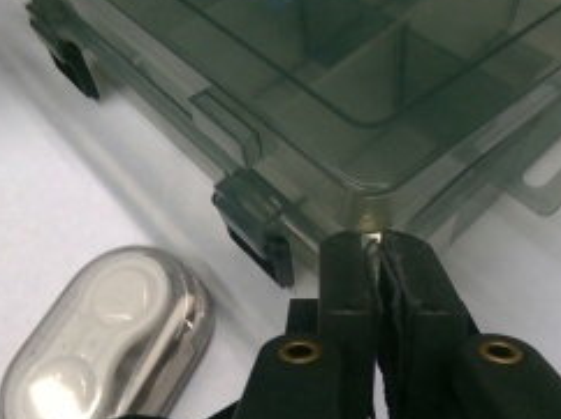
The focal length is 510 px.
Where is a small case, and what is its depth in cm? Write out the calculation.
Location: (107, 350)
Opposite edges: (44, 316), (170, 410)
Apparent size = sqrt((170 - 44)**2 + (410 - 316)**2) = 157 px
Physical size ~ 4.3 cm
Depth = focal length * physical size / apparent size = 510 * 4.3 / 157 = 14.0 cm
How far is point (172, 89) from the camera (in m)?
0.120
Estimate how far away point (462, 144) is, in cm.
9.3
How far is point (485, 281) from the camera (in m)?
0.150
